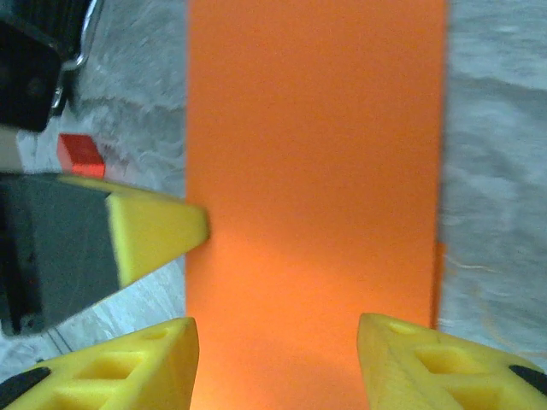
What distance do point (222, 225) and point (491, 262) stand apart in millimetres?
105

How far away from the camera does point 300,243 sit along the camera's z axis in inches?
5.51

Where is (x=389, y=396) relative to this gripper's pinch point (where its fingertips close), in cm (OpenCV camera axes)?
(2.4, 0.6, -2.2)

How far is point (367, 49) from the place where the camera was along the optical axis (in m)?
0.125

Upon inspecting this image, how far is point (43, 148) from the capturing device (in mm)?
537

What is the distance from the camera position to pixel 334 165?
0.134 m

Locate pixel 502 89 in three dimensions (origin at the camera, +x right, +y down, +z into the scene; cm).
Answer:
(6.9, -3.5, 10.0)

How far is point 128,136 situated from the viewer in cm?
29.4

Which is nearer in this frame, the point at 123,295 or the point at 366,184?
the point at 366,184

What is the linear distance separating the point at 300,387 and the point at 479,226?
99mm

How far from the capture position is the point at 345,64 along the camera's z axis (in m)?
0.130

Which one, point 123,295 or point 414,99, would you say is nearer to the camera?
point 414,99

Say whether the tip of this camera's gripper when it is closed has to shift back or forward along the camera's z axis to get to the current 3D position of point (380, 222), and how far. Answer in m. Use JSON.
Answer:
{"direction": "forward", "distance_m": 0.032}

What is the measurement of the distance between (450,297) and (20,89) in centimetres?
19.3

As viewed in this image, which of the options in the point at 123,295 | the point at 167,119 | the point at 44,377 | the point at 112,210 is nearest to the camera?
the point at 44,377

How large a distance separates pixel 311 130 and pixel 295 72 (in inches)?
1.04

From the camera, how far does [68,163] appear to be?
326 millimetres

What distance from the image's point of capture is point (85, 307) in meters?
0.122

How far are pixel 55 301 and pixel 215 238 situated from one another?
0.066 metres

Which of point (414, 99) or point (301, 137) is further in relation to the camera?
point (301, 137)

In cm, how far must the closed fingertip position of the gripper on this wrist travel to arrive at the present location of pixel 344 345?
5.3

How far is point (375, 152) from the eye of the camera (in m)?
0.125

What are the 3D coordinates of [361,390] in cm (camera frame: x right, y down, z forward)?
(3.4, 7.4, 13.1)

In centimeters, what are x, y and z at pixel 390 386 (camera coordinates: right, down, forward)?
(2.5, 3.9, 7.0)

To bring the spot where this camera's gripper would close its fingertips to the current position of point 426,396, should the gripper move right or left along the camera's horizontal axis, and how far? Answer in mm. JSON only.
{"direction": "right", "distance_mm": 24}

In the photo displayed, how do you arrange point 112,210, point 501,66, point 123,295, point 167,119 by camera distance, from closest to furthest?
point 501,66 → point 112,210 → point 167,119 → point 123,295

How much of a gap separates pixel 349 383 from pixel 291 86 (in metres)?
0.125
